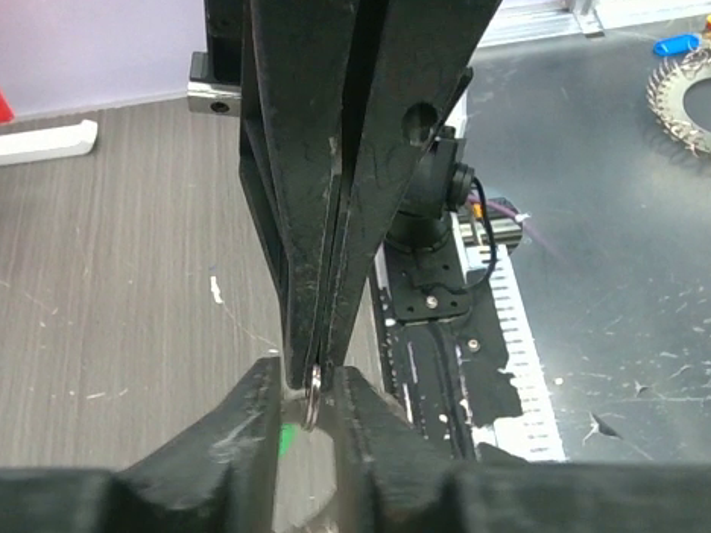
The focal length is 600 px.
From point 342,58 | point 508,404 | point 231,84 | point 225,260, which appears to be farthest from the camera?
point 225,260

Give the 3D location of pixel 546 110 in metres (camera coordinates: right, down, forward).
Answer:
(0.209, -0.171, 0.683)

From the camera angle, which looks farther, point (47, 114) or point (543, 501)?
point (47, 114)

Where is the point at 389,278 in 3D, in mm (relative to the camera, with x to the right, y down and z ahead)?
(32, 12, 572)

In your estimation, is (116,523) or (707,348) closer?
(116,523)

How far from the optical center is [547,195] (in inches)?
24.48

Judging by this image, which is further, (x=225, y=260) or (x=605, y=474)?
(x=225, y=260)

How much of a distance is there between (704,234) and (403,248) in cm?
28.5

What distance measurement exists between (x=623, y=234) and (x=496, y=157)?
15.1 centimetres

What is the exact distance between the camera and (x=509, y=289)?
566 millimetres

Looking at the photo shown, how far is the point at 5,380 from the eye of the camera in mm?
540

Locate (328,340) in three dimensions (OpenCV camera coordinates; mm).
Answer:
(-7, 20, 160)

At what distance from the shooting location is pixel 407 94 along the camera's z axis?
132 millimetres

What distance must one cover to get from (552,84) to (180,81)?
1.500ft

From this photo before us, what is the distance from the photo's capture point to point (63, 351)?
1.818 feet

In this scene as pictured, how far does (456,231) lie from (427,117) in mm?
469

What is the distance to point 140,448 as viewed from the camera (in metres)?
0.501

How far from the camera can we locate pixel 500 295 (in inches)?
22.19

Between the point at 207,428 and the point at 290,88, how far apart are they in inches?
2.89

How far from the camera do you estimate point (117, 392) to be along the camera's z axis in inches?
20.88

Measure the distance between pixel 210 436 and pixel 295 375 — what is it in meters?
0.071

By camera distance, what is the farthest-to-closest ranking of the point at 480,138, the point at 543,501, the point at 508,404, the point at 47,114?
the point at 47,114 → the point at 480,138 → the point at 508,404 → the point at 543,501

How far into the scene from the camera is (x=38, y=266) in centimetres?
60.7
